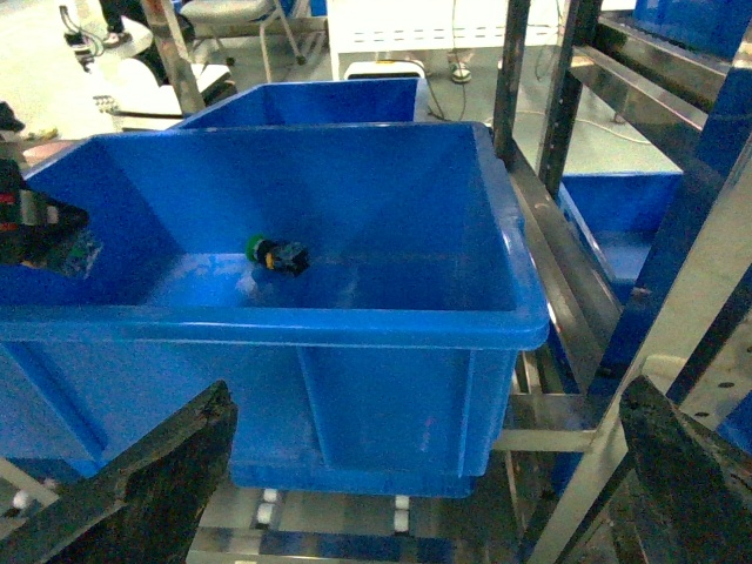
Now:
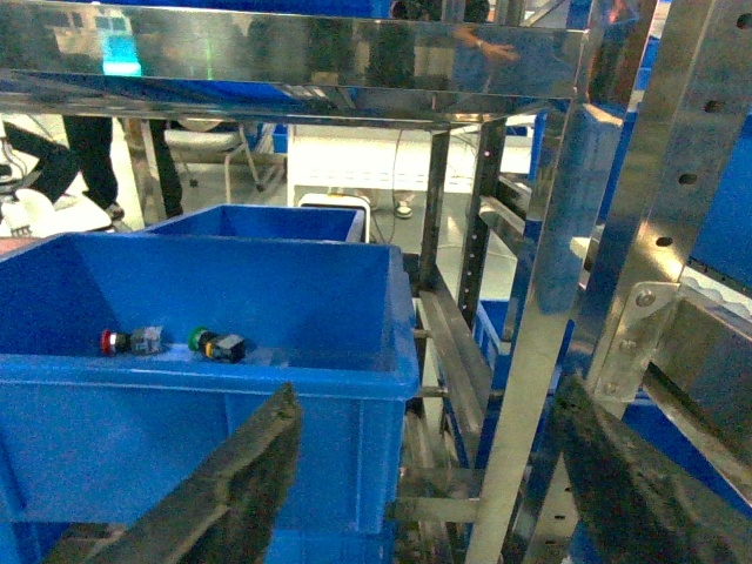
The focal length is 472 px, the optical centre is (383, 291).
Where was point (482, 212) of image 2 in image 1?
[574, 67]
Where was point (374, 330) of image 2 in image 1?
[453, 228]
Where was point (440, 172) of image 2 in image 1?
[519, 22]
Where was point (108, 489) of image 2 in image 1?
hidden
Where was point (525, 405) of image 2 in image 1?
[676, 336]
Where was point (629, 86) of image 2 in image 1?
out of view
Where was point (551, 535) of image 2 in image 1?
hidden
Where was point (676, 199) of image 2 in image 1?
out of view
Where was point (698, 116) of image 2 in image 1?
out of view
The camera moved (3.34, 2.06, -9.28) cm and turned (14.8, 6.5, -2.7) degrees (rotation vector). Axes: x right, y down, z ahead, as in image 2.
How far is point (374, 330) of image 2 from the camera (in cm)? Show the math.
Match in image 1: (453, 228)
Lens distortion: small
Without the rotation = (453, 228) rotated by (-14.8, -6.5, 2.7) degrees = (399, 353)
Disparity in x = 399 − 374 = 25 px
Pixels from centre = 399 − 383 = 16 px
Depth = (focal length × move right − pixels from centre × move ahead) / disparity = (472 × 3.34 − 16 × (-9.28)) / 25 = (1576.48 − (-148.48)) / 25 = 1724.96 / 25 = 69.0 cm
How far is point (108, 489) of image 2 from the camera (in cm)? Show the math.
Match in image 1: hidden, so can't triangulate
Depth ≈ 38.7 cm
